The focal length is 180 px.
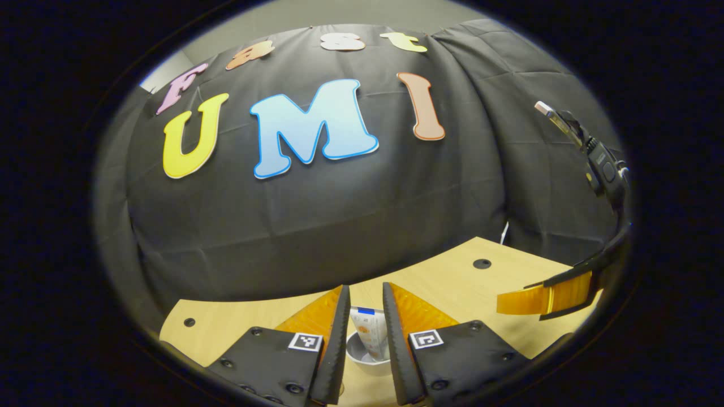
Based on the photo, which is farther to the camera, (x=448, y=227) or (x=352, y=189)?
(x=448, y=227)

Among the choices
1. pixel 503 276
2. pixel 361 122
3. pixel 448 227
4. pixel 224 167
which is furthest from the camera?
pixel 448 227

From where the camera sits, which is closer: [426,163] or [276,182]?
[276,182]

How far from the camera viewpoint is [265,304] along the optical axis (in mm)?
429

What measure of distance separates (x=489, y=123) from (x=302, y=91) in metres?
1.035

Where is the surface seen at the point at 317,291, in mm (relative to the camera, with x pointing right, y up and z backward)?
(-166, -361, -602)

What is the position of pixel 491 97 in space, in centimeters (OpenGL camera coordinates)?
(73.2, 70.1, -61.8)

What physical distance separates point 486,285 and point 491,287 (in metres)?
0.015

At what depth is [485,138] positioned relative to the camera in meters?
0.769

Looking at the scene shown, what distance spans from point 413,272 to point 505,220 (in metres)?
0.908

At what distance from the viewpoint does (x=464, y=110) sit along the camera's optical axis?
0.710 metres

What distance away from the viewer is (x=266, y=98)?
1.515 feet

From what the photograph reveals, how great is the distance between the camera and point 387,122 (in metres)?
0.602

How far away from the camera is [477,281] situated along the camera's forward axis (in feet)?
1.219

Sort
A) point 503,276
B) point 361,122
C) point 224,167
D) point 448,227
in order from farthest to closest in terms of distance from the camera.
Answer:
point 448,227, point 361,122, point 224,167, point 503,276

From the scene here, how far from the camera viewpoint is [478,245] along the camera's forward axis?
0.552 metres

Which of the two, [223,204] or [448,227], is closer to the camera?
[223,204]

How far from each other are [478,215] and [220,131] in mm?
1214

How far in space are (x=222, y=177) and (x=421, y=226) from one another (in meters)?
0.766

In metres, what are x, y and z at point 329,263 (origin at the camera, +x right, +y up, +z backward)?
(-0.111, -0.224, -0.604)

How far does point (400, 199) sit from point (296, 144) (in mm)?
422

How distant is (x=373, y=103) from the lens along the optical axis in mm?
577

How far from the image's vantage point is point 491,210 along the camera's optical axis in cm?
83.9
